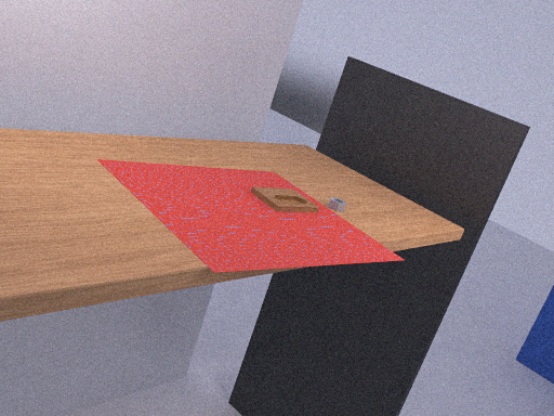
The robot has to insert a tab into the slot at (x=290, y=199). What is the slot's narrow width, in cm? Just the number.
3.6
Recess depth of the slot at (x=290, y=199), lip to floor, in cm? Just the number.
0.8
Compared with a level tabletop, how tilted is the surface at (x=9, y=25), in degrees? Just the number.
90
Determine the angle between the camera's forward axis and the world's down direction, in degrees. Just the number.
72
